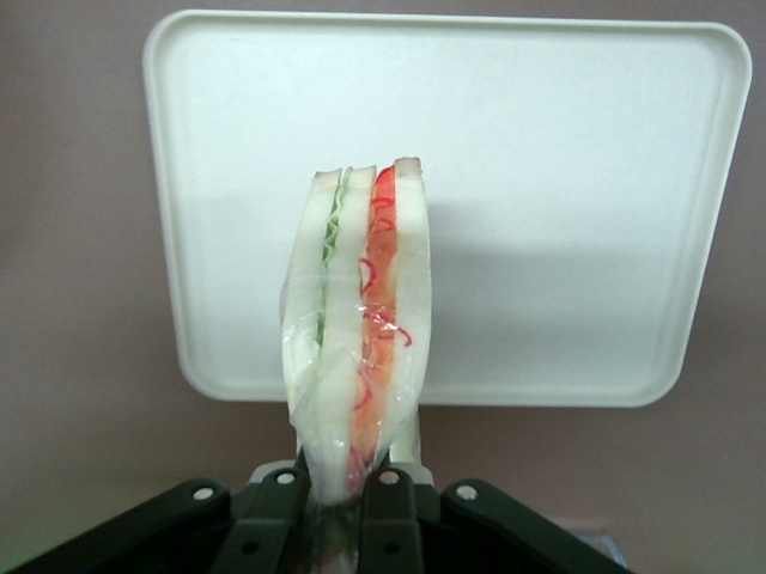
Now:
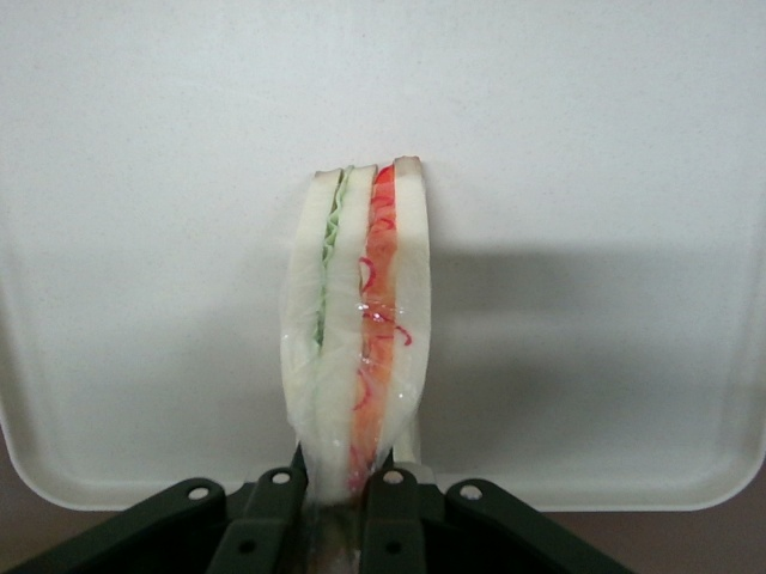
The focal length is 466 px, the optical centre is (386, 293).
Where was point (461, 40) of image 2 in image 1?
[507, 96]
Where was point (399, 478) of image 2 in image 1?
on the gripper
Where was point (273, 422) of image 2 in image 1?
hidden
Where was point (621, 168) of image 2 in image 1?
[601, 180]
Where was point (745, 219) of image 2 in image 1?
[675, 216]
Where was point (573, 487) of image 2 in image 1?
[559, 390]
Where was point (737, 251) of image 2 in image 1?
[670, 236]
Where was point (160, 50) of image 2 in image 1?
[315, 91]
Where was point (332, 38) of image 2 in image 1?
[426, 90]
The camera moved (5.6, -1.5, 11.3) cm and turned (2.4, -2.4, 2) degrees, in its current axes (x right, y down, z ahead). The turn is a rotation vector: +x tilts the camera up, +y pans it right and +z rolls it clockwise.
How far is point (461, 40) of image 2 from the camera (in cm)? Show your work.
In image 1: (507, 96)
Lens distortion: small
With the camera's turn undone = (507, 96) rotated by (-2.4, 2.4, -2) degrees = (519, 112)
Shift in y = 112 − 40 = 72 px
Pixels from centre = 112 − 293 = -181 px
Depth = (focal length × move down − pixels from centre × move ahead) / shift = (466 × (-1.5) − (-181) × 11.3) / 72 = (-699 − (-2045.3)) / 72 = 1346.3 / 72 = 18.7 cm
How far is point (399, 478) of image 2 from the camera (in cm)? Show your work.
In image 1: it moves with the camera, so can't triangulate
Depth by eye ≈ 11.7 cm
